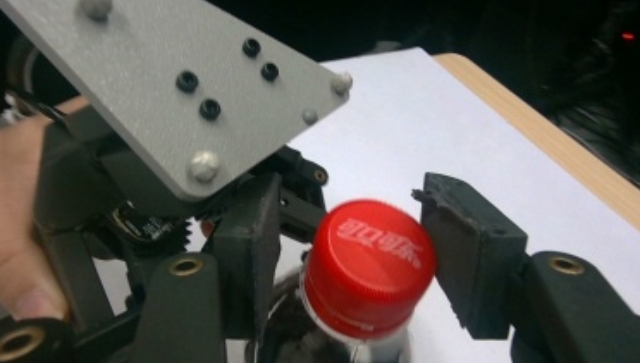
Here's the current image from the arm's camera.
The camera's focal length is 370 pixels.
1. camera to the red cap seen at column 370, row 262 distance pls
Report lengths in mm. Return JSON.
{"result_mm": 99}
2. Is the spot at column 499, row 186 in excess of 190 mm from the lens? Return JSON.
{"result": true}
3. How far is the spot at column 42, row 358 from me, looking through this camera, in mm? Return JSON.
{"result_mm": 58}
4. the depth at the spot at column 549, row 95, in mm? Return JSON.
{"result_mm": 1534}
